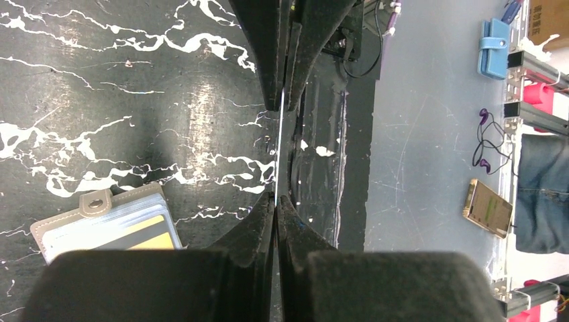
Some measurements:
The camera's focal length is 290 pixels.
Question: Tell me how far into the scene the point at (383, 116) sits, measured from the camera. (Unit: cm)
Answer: 43.2 cm

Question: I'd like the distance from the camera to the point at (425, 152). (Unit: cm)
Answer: 48.3 cm

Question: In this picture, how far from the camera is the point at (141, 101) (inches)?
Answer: 10.8 in

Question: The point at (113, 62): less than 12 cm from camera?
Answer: Nope

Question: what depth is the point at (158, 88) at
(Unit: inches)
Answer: 11.1 in

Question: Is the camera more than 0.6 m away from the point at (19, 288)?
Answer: Nope

